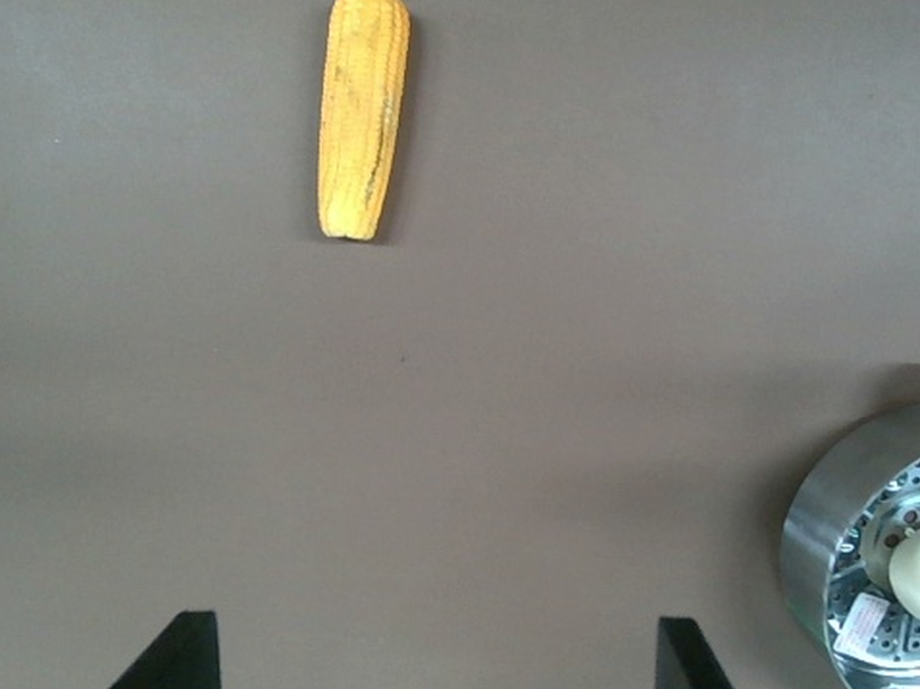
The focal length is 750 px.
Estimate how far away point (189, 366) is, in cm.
53.7
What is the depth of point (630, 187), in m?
0.524
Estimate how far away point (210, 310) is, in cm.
52.9
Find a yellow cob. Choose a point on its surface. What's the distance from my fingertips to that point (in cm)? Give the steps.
Where the fingertips would meet: at (444, 634), depth ≈ 16.4 cm
Yellow cob: at (366, 41), depth ≈ 45.3 cm
Ahead = object depth − fingertip depth = 45.3 − 16.4 = 28.9 cm
Right of the fingertips ≈ -6.7 cm
Down from the fingertips ≈ -25.6 cm
Total distance = √(ahead² + right² + down²) = √(28.9² + (-6.7)² + (-25.6)²) = 39.2 cm
